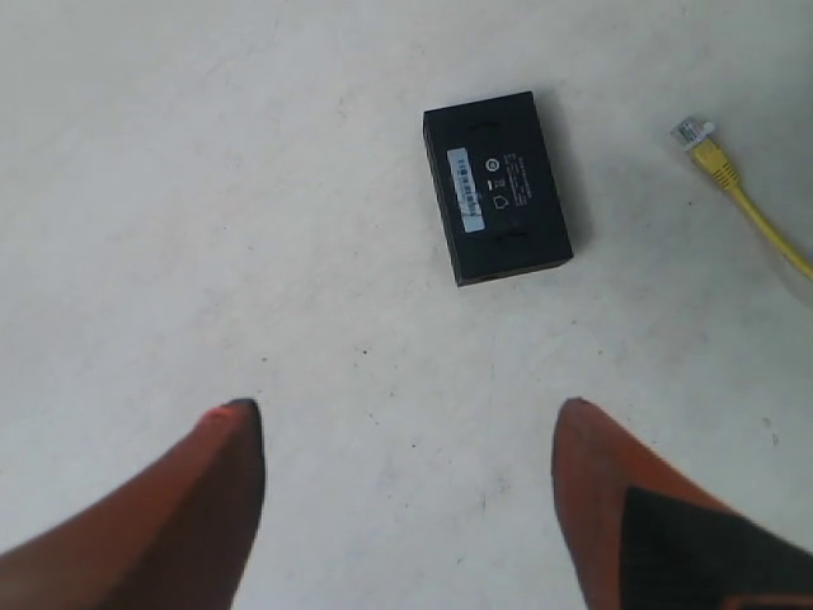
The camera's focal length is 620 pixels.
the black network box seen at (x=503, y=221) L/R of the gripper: right
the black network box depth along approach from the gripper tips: 17.6 centimeters
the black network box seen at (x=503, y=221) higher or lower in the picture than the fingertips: higher
